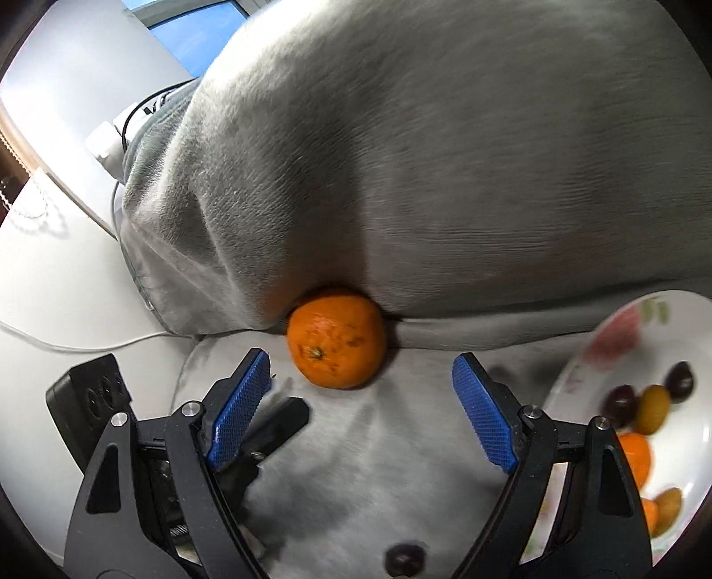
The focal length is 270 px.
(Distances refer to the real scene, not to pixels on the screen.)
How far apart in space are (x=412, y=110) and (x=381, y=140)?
1.6 centimetres

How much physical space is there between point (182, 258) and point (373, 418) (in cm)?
20.1

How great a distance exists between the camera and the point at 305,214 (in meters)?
0.115

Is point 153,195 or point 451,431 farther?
point 451,431

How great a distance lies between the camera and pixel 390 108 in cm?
6.7

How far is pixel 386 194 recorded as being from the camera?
98mm

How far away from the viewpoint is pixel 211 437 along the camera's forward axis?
0.200 feet

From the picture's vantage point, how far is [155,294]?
0.268 metres

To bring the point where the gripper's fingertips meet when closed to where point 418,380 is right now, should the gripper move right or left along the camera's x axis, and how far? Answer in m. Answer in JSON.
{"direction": "right", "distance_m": 0.040}

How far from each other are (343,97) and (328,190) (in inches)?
1.64

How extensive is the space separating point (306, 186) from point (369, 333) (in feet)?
0.345

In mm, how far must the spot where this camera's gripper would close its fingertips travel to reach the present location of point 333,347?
43

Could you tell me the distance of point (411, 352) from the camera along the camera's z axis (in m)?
0.190

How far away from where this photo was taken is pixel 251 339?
292 millimetres

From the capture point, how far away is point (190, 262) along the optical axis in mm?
199

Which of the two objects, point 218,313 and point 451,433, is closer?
point 451,433

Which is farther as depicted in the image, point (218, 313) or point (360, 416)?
point (218, 313)

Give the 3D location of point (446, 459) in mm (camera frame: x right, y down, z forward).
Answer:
(53, 108, 134)

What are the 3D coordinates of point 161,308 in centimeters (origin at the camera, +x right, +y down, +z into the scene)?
(-24.5, 3.5, 27.7)

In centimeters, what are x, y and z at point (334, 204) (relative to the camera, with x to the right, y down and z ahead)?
(-1.0, -3.2, 11.2)

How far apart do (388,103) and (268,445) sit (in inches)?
5.88

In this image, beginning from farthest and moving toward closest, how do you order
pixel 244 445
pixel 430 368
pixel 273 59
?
pixel 430 368 > pixel 244 445 > pixel 273 59

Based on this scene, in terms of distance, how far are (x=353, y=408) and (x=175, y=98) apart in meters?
0.239

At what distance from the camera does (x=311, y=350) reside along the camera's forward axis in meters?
0.172

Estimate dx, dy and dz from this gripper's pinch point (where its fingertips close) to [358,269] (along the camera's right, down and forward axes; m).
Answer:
(-0.001, -0.043, 0.028)

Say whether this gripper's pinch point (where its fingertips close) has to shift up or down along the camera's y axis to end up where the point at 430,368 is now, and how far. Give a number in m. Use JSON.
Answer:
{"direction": "down", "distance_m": 0.023}

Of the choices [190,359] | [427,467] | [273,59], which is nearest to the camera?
[273,59]
